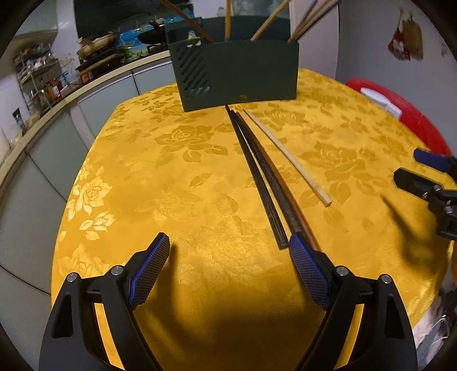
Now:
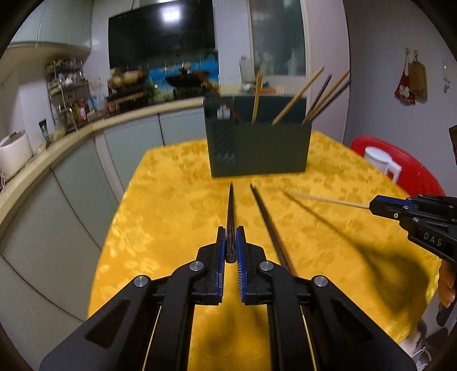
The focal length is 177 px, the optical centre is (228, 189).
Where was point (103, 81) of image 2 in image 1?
[74, 55]
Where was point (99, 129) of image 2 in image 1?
[72, 100]
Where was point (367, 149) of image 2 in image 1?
[363, 89]
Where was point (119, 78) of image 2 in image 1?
[89, 47]
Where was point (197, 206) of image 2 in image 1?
[164, 142]
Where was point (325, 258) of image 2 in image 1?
[338, 192]
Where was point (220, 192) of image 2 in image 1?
[192, 123]
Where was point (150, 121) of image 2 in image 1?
[124, 79]
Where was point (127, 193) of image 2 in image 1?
[92, 148]
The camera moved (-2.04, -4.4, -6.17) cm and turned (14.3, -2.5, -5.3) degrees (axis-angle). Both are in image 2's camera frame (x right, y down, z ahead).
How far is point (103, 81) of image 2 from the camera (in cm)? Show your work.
In image 1: (74, 55)
Lens distortion: too large to triangulate
Depth by eye ~ 100.9 cm
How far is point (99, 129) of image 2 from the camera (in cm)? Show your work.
In image 1: (72, 100)
Lens distortion: too large to triangulate
Depth by eye ~ 79.7 cm
